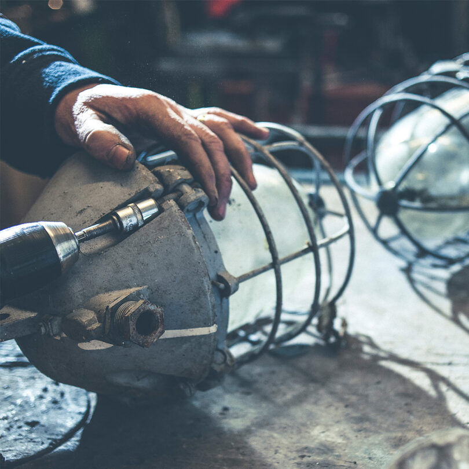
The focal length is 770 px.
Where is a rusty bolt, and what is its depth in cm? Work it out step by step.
Location: (139, 322)
Opposite edges: (114, 317), (164, 327)
Size in the image = √((164 - 114)² + (327 - 317)²) = 51 px
Physical size ≈ 3.4 cm
Distance = focal length × physical size / size in the image = 770 × 3.4 / 51 = 51.3 cm
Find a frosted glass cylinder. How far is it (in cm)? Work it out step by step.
Location: (256, 251)
Opposite edges: (263, 165), (267, 315)
Size in the image = √((267 - 263)² + (315 - 165)²) = 150 px
Physical size ≈ 12.6 cm
Distance = focal length × physical size / size in the image = 770 × 12.6 / 150 = 64.7 cm
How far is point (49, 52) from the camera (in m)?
0.604
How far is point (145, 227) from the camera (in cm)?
53.0
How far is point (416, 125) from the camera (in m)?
0.876
